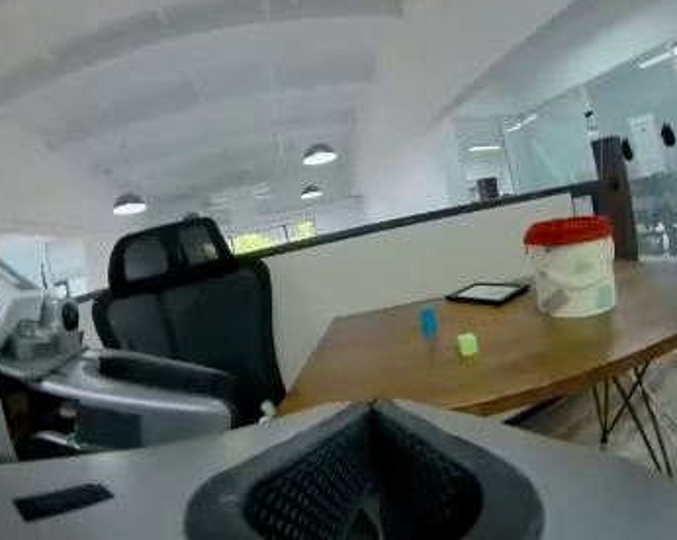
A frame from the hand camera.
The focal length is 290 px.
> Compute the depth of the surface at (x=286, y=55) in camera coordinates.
Its depth is about 3.42 metres.
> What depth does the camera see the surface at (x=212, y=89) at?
The depth is 3.69 metres.
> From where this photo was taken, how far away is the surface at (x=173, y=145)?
4.59 metres.
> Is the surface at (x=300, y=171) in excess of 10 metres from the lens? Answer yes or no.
no
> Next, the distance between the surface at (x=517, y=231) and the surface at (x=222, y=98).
It comes to 4.51 metres.
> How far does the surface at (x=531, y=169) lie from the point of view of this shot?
About 3.92 metres.
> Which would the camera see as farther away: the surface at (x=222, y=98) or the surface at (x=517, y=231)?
It's the surface at (x=222, y=98).
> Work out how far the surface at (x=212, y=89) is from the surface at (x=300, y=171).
Close to 2.75 metres.
